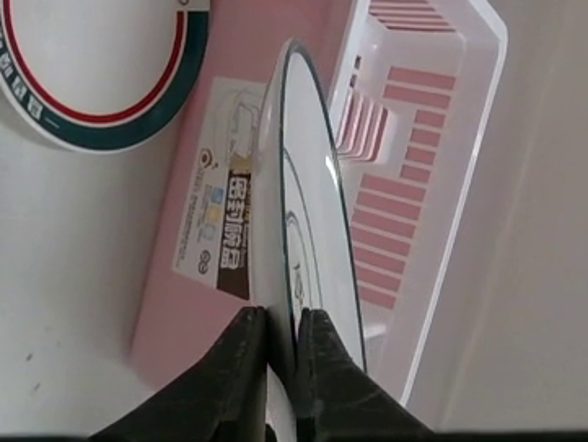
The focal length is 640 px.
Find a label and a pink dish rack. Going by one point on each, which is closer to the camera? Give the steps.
Label: pixel (210, 256), depth ~ 46.4 cm
Pink dish rack: pixel (403, 36), depth ~ 66.6 cm
Depths: 46.4 < 66.6
Closer: label
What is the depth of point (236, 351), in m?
0.111
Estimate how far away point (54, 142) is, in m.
0.391
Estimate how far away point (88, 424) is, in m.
0.510
